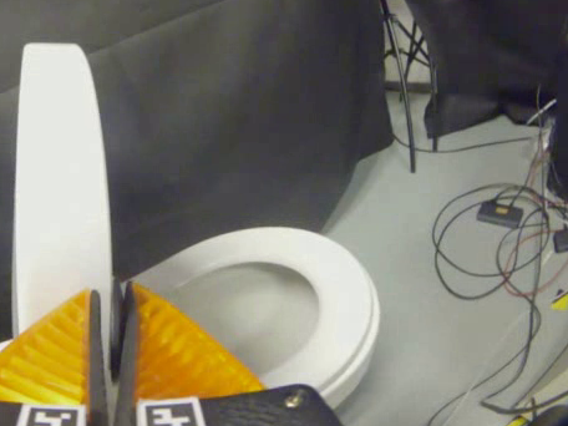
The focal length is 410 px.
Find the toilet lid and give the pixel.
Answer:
[60, 173]

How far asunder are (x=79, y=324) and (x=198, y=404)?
54 millimetres

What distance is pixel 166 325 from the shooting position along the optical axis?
12.1 cm

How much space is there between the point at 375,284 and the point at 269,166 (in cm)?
38.2

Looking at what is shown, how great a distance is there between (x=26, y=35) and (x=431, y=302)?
94.8 cm

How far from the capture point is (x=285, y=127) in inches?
33.53

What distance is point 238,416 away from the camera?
79 mm

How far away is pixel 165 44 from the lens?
62.4 cm

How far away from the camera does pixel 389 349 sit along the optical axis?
2.390 ft

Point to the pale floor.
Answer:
[424, 348]

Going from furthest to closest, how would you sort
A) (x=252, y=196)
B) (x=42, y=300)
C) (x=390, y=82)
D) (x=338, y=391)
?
(x=390, y=82) > (x=252, y=196) > (x=338, y=391) > (x=42, y=300)

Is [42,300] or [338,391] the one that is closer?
[42,300]

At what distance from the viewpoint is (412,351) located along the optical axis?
0.710 metres

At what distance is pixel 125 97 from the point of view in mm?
626

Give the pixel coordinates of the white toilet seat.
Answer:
(343,292)

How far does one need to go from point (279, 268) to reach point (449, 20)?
1.036m

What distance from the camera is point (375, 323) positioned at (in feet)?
1.299

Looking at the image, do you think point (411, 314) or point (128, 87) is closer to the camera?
point (128, 87)

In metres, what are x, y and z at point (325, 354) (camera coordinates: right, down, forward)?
(0.052, 0.153, 0.375)

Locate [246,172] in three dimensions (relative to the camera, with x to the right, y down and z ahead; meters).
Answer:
(-0.078, -0.095, 0.839)
